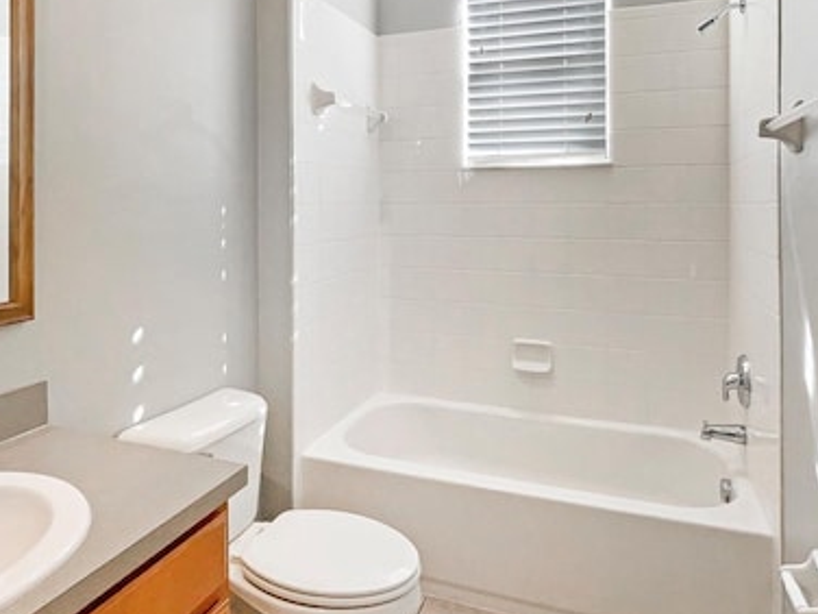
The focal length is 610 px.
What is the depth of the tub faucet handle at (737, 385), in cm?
199.7
